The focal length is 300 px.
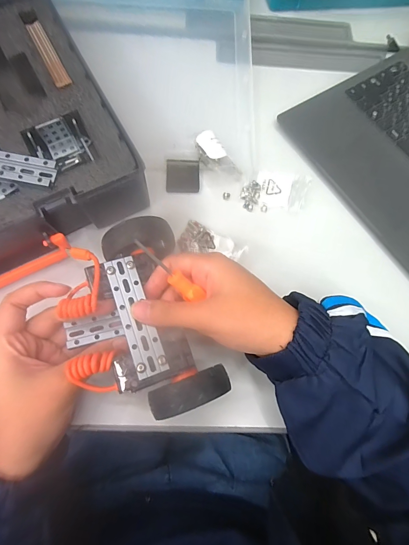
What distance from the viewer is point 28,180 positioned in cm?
24.7

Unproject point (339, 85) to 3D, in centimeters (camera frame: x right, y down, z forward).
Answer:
(17.4, -24.1, 38.8)

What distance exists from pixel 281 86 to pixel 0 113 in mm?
325

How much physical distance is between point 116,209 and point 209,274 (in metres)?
0.139

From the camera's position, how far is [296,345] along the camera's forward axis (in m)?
0.200

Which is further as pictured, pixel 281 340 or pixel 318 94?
pixel 318 94

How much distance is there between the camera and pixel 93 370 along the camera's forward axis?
0.221m

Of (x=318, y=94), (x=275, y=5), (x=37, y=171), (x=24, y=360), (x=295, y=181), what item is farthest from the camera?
(x=275, y=5)

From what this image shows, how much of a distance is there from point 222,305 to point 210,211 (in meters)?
0.158

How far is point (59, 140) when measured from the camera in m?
0.288

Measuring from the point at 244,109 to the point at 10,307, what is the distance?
337mm

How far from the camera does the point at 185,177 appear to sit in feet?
1.131

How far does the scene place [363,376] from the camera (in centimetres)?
19.8

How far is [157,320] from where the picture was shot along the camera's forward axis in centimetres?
22.2

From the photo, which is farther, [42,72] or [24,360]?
[42,72]

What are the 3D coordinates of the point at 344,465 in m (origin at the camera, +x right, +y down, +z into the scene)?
(0.103, 0.141, 0.220)

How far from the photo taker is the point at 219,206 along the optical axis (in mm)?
339

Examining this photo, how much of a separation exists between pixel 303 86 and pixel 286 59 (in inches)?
2.52

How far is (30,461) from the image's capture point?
21.4 cm

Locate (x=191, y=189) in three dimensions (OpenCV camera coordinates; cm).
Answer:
(-1.5, -9.4, 34.2)

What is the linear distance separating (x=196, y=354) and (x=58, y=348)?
11.9cm

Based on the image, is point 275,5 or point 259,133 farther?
point 275,5

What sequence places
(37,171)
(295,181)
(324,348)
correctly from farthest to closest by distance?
(295,181)
(37,171)
(324,348)
